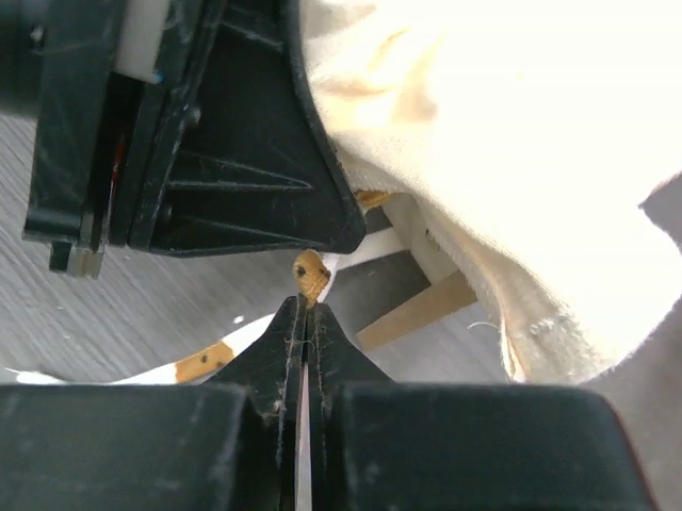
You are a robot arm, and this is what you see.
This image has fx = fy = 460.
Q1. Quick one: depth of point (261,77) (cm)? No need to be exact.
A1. 11 cm

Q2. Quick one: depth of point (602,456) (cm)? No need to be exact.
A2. 3 cm

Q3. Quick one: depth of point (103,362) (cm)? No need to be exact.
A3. 23 cm

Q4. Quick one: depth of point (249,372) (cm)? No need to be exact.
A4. 8 cm

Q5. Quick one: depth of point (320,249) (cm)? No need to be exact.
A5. 17 cm

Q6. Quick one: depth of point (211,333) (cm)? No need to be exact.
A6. 25 cm

